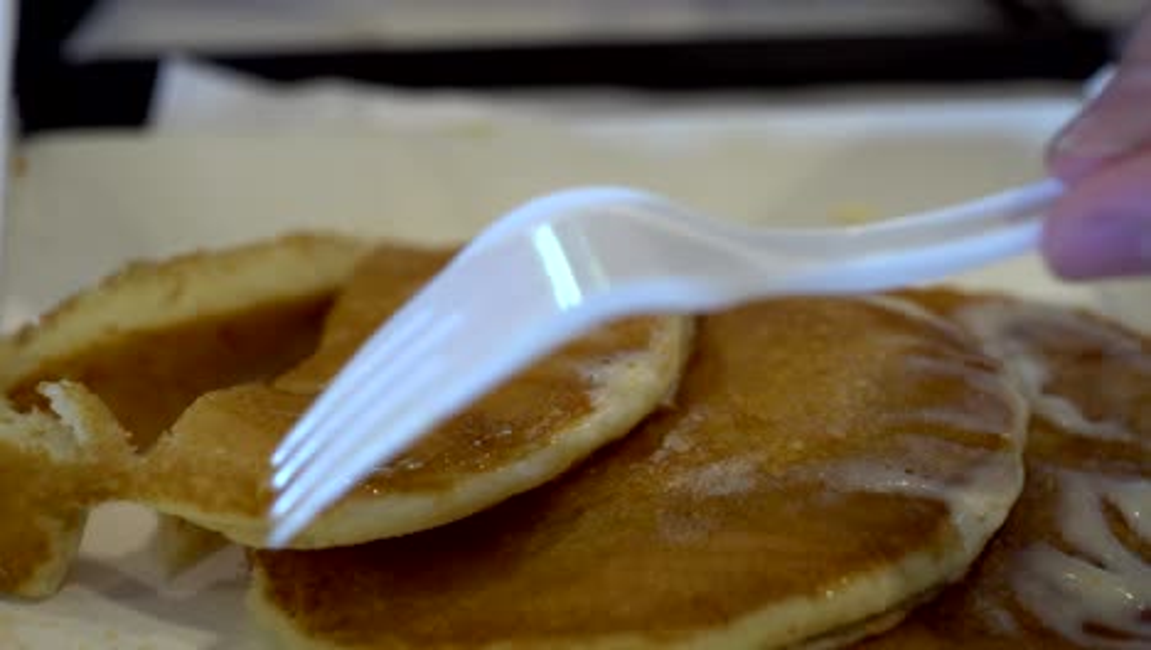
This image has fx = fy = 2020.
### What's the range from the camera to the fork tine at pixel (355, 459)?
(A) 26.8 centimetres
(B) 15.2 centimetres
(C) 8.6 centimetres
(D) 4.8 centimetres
A

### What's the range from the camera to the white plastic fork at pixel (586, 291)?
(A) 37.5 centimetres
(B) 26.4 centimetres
B

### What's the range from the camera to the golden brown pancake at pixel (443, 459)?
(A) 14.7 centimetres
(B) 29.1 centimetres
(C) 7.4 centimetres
B

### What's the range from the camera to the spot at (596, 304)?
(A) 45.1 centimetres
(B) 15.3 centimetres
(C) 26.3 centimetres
C

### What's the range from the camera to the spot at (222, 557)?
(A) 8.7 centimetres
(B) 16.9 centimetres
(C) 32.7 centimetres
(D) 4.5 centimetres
C

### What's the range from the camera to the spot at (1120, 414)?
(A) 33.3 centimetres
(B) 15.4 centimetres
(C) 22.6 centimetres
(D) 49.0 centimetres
A

